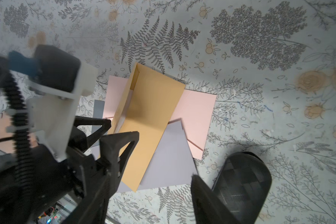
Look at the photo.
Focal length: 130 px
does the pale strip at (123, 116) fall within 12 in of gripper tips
yes
